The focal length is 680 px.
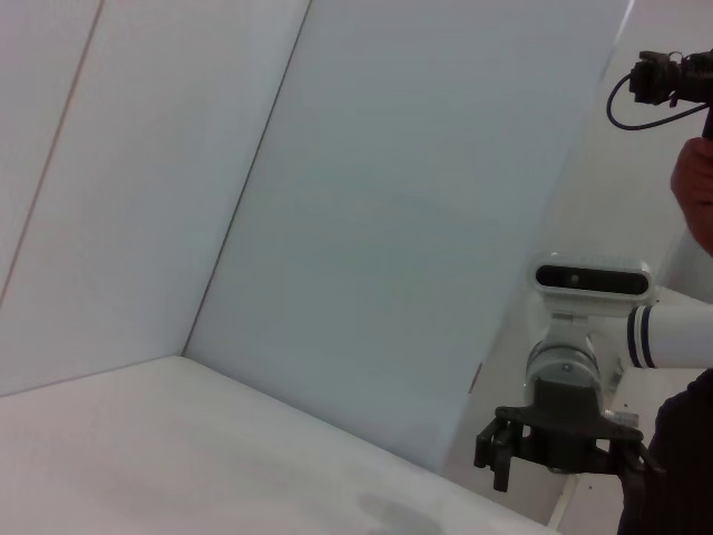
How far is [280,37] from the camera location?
0.882 meters

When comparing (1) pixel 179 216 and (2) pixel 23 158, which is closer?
(2) pixel 23 158

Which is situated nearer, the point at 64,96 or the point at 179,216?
the point at 64,96

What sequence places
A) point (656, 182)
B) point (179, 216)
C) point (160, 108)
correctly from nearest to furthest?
point (160, 108) → point (179, 216) → point (656, 182)

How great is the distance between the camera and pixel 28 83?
51.5 cm

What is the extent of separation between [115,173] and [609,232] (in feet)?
5.116

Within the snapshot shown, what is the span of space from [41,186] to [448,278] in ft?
1.660

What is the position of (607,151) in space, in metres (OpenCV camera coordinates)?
(0.718, -0.335, 1.902)

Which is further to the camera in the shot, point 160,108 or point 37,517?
point 160,108

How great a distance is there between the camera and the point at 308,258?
928 millimetres

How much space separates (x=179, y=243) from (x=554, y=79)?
51.1 centimetres

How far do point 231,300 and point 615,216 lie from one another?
1321 millimetres

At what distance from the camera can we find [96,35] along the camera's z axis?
56.1 centimetres

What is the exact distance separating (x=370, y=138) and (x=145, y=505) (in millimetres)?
544

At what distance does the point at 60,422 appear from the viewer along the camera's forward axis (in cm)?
63.1

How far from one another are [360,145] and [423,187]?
0.103m

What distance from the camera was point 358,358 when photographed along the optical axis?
2.995 ft

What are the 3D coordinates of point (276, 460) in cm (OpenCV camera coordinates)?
(-7.8, 20.4, 73.1)

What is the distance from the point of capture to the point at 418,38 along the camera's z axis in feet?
2.924

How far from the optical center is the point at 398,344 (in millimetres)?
903

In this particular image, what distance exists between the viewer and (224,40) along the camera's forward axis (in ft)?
2.475

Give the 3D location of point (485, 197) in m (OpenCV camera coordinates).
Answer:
(0.175, -0.095, 0.878)

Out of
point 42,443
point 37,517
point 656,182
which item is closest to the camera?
point 37,517
